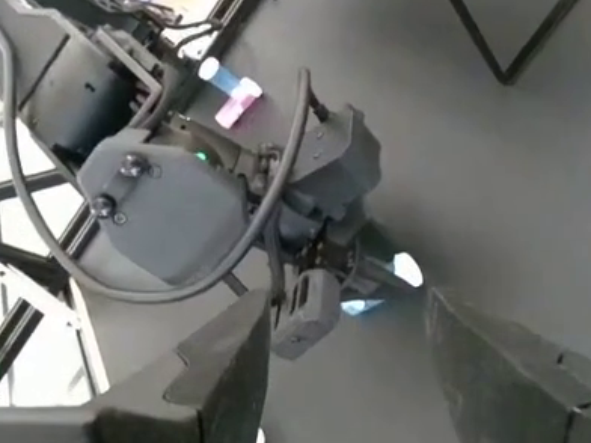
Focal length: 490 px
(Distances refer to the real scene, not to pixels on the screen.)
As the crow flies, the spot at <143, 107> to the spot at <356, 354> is 23.9 cm.
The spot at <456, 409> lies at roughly 9.0 cm from the camera.
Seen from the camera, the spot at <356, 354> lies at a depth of 37.8 cm.
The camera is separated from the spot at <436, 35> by 44.5 cm.
